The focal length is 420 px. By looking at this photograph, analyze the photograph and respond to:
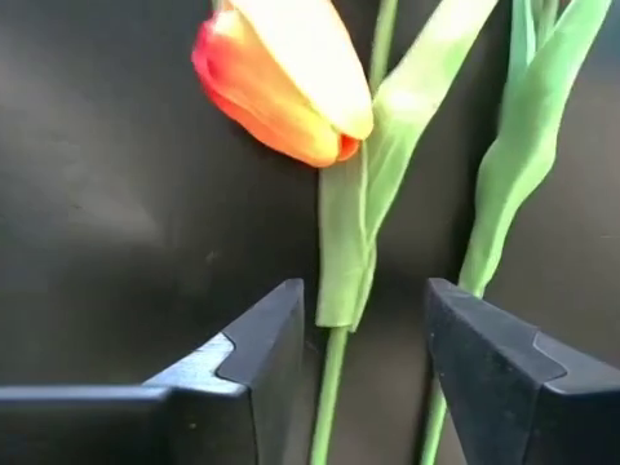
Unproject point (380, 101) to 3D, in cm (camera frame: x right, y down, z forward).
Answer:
(1.9, -3.5, 11.0)

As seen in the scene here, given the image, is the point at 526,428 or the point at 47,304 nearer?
the point at 526,428

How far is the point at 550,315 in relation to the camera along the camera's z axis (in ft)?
0.44

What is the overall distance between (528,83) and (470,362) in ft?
0.26

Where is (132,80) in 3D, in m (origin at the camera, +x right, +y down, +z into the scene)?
(-0.052, -0.044, 0.125)

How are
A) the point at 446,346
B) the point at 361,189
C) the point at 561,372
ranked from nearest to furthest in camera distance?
the point at 561,372
the point at 446,346
the point at 361,189

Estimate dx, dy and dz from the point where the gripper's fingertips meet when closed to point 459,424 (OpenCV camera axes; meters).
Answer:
(0.014, 0.023, -0.023)

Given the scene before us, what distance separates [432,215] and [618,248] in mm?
66

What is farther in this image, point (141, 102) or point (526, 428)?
point (141, 102)

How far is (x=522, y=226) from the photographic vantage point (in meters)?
0.13

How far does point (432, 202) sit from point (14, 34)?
0.13 metres

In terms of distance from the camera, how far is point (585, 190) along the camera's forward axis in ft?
0.44

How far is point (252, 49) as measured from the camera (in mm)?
94

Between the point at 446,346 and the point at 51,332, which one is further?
the point at 51,332

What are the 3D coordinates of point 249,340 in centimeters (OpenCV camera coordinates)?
(-1.0, 1.8, 7.1)

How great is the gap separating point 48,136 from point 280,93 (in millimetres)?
74

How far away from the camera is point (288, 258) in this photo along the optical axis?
0.13m

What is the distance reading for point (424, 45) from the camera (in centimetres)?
10.7

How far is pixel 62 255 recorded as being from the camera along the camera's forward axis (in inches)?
4.95

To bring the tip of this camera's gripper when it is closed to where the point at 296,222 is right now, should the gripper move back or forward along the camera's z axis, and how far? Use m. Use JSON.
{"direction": "forward", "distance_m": 0.020}

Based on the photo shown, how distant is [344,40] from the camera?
10.3 cm

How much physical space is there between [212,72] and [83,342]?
0.09 metres

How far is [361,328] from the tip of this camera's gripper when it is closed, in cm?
2.6

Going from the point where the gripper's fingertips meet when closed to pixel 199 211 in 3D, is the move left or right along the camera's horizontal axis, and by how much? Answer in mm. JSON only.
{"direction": "left", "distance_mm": 50}

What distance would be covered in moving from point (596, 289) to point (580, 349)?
0.02 meters

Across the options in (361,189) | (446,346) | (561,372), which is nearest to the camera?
(561,372)

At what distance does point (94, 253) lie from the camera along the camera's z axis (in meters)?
0.13
